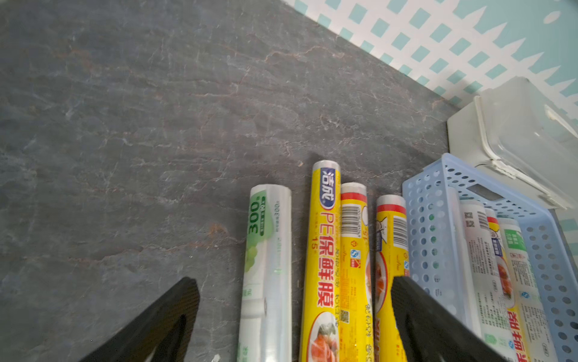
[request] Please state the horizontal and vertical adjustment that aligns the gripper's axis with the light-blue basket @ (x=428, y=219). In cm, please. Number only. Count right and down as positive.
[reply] 19.1, 8.8
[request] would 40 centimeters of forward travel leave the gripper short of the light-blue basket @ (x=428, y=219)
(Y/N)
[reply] N
